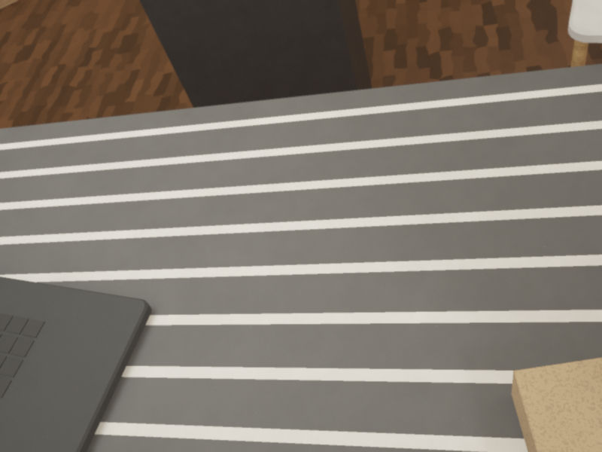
viewer distance to pixel (59, 432):
48.2 cm.
depth of pixel (41, 278):
60.3 cm.
3D dist pixel (533, 181) to pixel (598, 384):
20.8 cm.
camera-nearest of pixel (509, 62) and pixel (569, 397):
Pixel (569, 397).
distance from pixel (41, 278) to pixel (569, 397):
48.4 cm.
pixel (539, 427) depth from viewpoint:
37.0 cm.
pixel (533, 181) range from camera:
53.1 cm.
camera range to pixel (598, 384):
37.7 cm.
